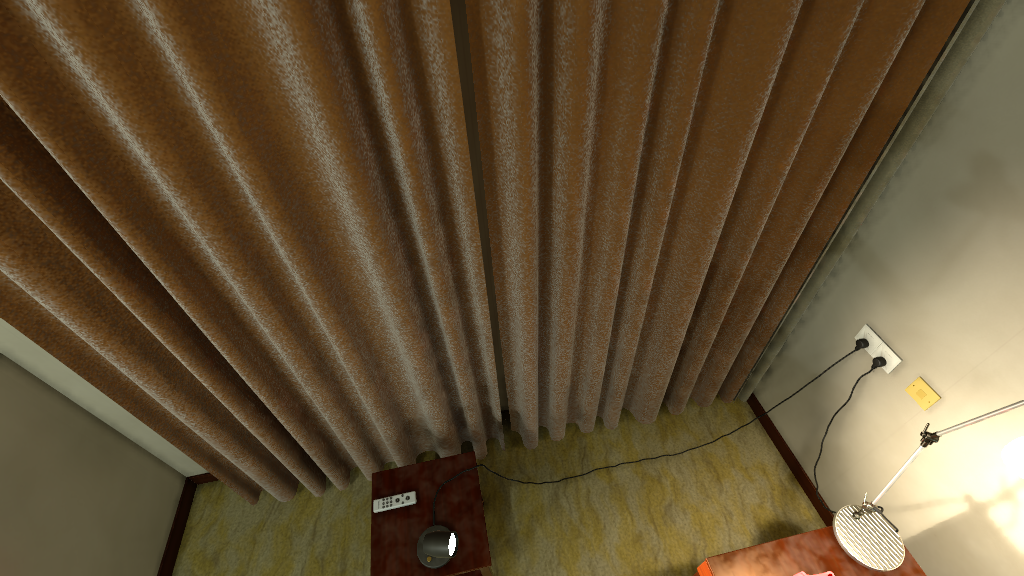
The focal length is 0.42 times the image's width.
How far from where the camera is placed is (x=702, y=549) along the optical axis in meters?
2.048

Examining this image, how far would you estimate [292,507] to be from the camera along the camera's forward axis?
226.2 cm

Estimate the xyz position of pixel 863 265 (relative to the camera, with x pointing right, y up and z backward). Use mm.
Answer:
(1310, 84, -1666)

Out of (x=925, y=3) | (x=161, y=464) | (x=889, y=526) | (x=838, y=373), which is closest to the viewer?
(x=925, y=3)

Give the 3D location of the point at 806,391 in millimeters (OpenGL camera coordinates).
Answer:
(1369, -481, -2076)

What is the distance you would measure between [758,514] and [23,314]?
9.414 ft

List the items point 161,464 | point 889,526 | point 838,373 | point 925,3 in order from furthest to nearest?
1. point 161,464
2. point 838,373
3. point 889,526
4. point 925,3

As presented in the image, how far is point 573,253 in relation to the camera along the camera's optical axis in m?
1.430

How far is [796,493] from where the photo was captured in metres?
2.195

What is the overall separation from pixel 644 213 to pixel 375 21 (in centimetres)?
94.1

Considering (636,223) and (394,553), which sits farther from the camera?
(394,553)

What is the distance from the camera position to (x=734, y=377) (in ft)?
7.682

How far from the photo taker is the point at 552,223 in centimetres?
141.6

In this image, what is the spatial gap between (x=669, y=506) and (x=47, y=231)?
251.2 cm

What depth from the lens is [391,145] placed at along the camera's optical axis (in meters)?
1.131

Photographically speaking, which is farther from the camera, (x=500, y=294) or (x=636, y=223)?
(x=500, y=294)

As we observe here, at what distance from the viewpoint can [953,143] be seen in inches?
51.32

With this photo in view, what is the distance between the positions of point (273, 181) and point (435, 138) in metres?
0.408

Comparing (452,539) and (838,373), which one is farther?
(838,373)

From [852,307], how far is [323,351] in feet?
6.647

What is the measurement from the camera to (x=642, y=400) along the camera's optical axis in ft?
7.558

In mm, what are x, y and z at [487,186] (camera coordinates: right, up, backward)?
(-71, 294, -1295)

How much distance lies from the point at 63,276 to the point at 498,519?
6.212ft
